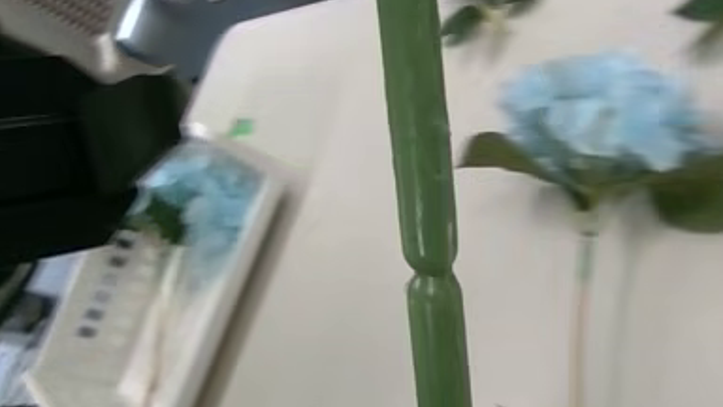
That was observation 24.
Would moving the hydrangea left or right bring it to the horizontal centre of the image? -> left
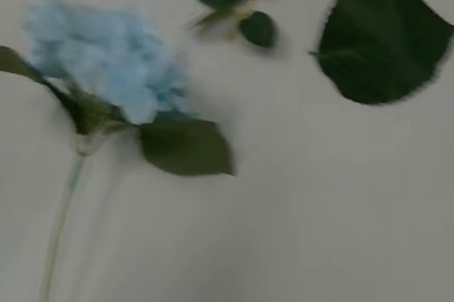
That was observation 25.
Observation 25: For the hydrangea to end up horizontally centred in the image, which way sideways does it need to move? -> right
